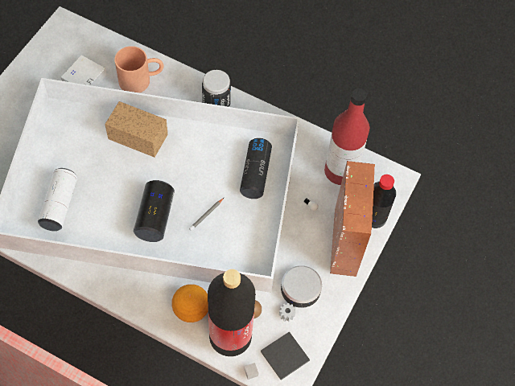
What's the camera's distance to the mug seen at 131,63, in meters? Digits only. 2.05
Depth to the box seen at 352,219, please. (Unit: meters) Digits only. 1.66
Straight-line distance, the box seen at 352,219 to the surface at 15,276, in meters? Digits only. 1.26
